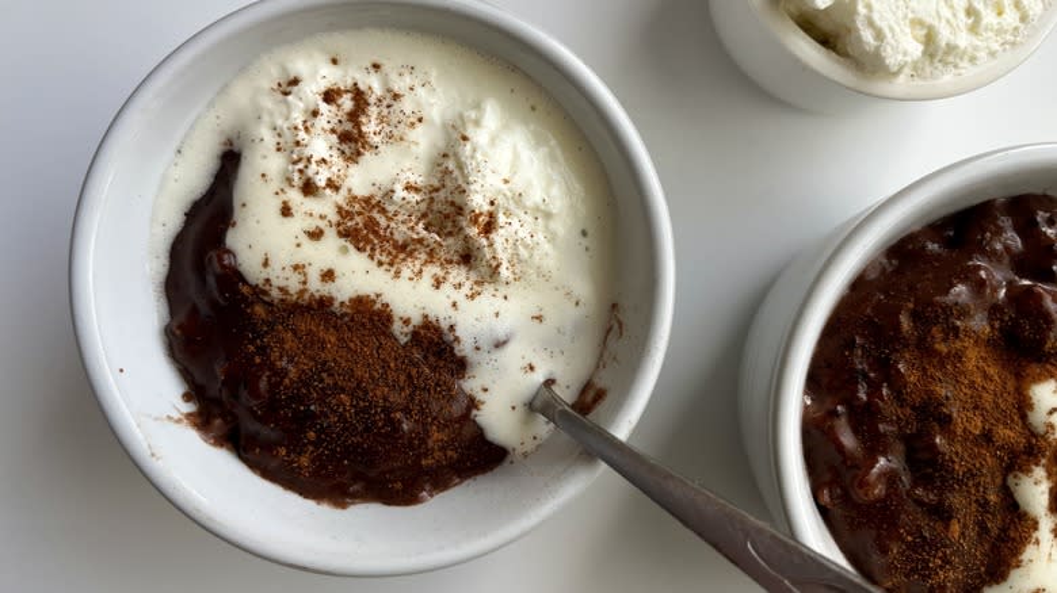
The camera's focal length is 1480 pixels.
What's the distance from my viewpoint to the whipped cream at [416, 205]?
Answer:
I'd say 0.272 metres.
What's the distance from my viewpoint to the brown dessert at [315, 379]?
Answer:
I'd say 0.268 metres.
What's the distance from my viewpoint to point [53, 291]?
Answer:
I'd say 0.301 metres.
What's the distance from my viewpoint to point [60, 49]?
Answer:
I'd say 0.299 metres.
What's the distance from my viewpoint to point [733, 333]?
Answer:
I'd say 0.306 metres.
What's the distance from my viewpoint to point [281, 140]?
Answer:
I'd say 0.270 metres.
